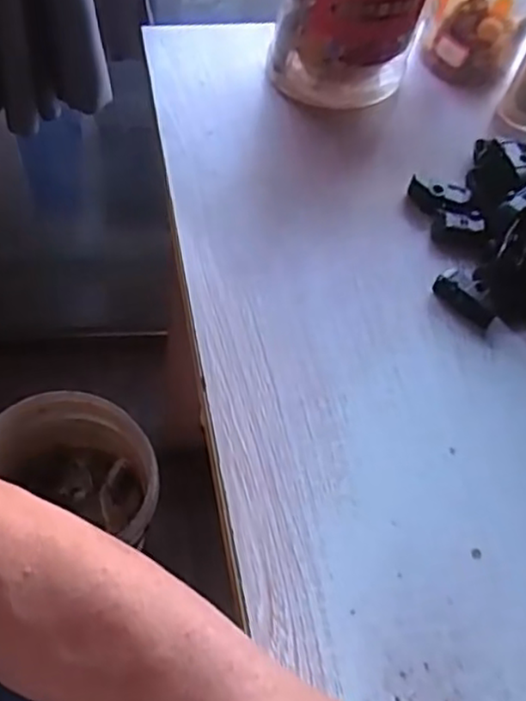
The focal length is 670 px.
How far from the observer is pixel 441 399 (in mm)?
444

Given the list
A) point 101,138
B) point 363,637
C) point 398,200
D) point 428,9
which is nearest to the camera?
point 363,637

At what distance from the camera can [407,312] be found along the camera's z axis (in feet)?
1.577

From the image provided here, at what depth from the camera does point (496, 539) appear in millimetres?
395

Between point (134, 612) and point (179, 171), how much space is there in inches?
13.72

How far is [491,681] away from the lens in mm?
348

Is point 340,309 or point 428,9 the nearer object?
point 340,309

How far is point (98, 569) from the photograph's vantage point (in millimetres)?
295

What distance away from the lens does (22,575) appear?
28.5cm

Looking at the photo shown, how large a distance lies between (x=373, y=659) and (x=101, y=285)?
1.245 meters

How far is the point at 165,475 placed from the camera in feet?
4.006

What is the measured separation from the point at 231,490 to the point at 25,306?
119.5cm

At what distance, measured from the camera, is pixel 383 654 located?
0.349m

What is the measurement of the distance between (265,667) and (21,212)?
4.020 feet

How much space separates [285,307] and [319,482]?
0.129 metres

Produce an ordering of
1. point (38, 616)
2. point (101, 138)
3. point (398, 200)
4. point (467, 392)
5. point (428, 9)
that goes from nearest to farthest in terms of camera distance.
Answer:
point (38, 616)
point (467, 392)
point (398, 200)
point (428, 9)
point (101, 138)

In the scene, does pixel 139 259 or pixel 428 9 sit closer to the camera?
pixel 428 9

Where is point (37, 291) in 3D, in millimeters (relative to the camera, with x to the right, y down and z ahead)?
(-497, -128, 1462)

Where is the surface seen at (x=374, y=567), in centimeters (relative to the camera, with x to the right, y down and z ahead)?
(6.3, 12.3, 37.6)

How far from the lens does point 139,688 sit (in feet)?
0.925

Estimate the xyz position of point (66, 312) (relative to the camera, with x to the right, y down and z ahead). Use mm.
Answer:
(-437, -81, 1479)

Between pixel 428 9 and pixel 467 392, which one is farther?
pixel 428 9

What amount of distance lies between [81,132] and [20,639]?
916 mm
